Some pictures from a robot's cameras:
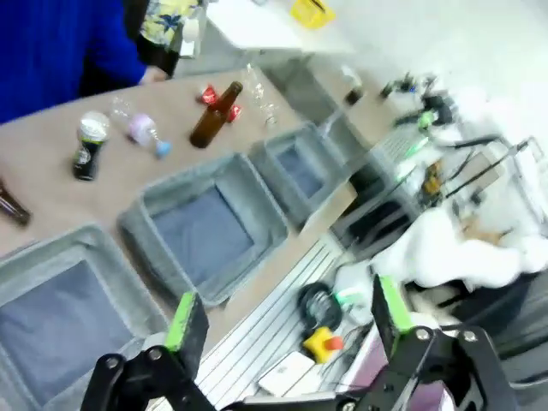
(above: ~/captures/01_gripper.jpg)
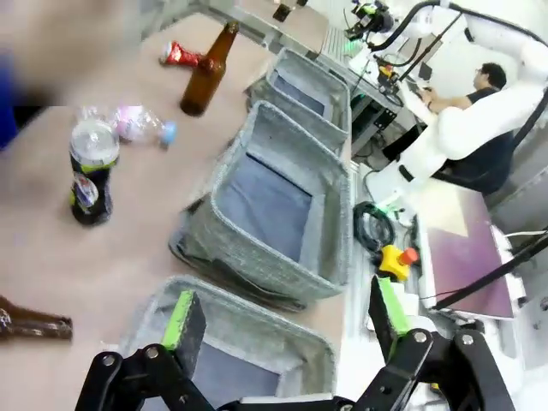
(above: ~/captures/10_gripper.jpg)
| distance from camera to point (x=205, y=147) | 21.0 in. |
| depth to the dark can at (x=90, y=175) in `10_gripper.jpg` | 11.4 in. |
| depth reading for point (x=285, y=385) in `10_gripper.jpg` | 14.2 in. |
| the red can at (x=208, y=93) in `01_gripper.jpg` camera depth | 31.0 in. |
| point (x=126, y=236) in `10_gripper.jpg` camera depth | 14.7 in. |
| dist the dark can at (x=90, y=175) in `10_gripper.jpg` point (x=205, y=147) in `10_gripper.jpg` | 10.5 in. |
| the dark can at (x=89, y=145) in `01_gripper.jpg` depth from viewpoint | 17.6 in. |
